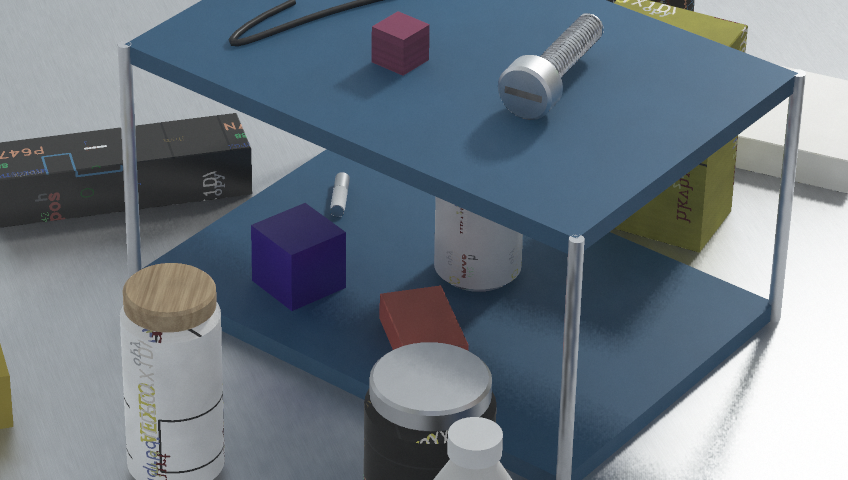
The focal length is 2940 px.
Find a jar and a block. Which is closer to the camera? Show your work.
Jar: at (421, 408), depth ~ 170.2 cm
Block: at (400, 43), depth ~ 188.8 cm
Depths: 170.2 < 188.8
Closer: jar
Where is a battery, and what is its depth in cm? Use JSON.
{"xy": [339, 194], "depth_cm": 209.7}
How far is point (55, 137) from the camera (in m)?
2.123
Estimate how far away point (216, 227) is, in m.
2.078
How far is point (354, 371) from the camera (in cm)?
193.8
